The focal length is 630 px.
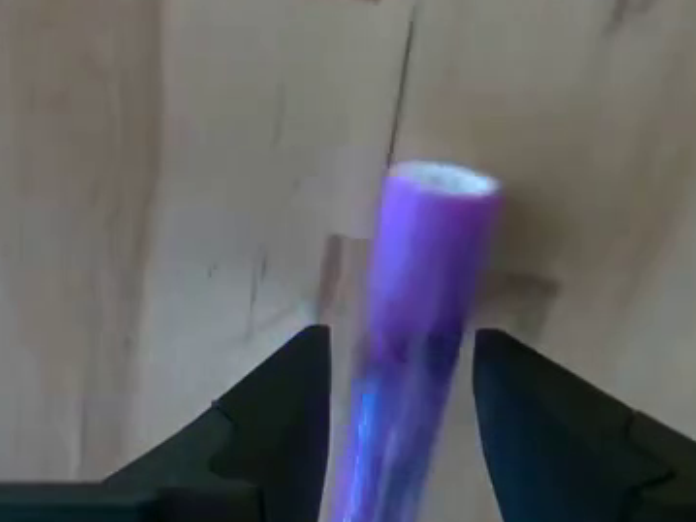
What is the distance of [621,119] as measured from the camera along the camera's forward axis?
10.3 centimetres

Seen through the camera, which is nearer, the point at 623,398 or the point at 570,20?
the point at 570,20

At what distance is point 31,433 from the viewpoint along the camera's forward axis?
131mm

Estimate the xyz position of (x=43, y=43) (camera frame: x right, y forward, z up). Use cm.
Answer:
(-4.9, 10.1, 3.5)

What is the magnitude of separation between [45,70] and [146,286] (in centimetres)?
4.1

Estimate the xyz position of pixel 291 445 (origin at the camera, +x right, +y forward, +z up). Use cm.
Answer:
(-0.6, 6.8, -2.0)

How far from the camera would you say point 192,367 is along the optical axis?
124 millimetres

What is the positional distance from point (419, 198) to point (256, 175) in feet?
0.094

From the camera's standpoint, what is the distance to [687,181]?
106mm

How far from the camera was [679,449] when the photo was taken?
66 millimetres

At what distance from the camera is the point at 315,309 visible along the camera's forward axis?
4.64 inches

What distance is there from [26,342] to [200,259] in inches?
1.58

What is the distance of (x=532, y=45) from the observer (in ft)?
0.325

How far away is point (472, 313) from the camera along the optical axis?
0.116 meters

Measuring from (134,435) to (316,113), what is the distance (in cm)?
7.7

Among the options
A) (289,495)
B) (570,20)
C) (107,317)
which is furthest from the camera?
(107,317)

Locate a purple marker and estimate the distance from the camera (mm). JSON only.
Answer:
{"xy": [423, 266], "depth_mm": 105}
